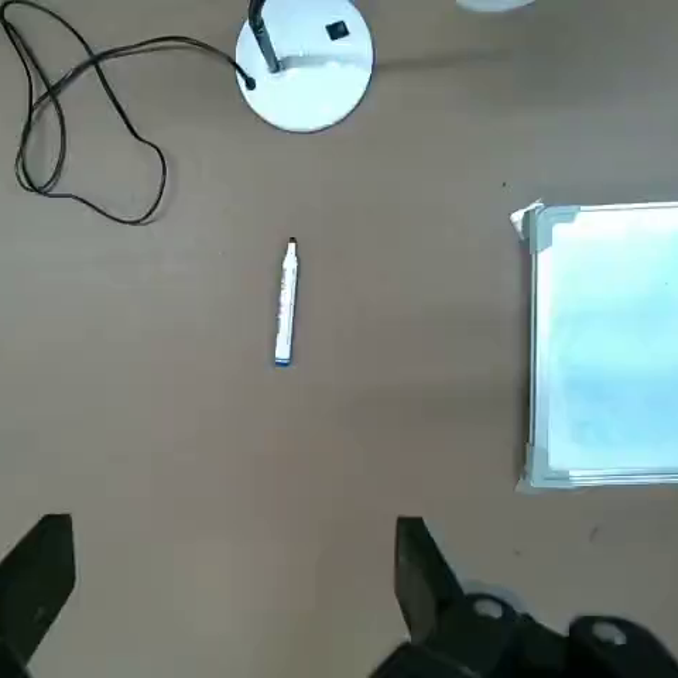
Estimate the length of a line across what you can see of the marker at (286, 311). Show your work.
True size ≈ 13.8 cm
Opposite edges: (282, 366), (292, 237)
Size in pixels = √((292 - 282)² + (366 - 237)²) = 129 px
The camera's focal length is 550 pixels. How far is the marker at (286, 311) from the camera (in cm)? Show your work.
Depth = focal length × true size / size in pixels = 550 × 13.8 / 129 = 58.8 cm
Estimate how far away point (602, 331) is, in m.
0.566
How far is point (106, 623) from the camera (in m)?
0.644
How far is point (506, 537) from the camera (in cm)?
60.5
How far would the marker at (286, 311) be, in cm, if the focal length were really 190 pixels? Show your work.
Depth = focal length × true size / size in pixels = 190 × 13.8 / 129 = 20.3 cm
